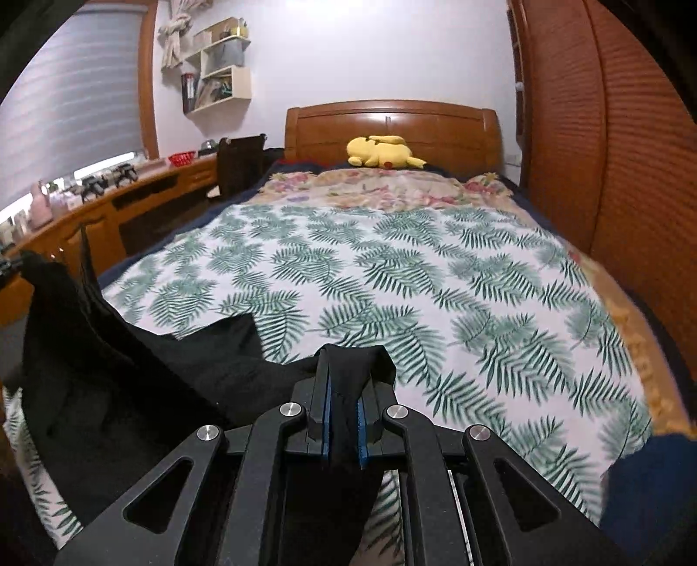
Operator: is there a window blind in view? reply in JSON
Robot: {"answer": "yes"}
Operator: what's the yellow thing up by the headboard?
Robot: a plush toy
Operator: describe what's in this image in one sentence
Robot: A gripper holds a piece of black fabric over a bed with a leaf-print cover, in a bedroom with a wooden desk, wall shelves and a large reddish-brown wooden panel on the right.
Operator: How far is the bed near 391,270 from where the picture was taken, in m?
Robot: 0.548
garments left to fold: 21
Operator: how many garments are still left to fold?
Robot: 21 garments
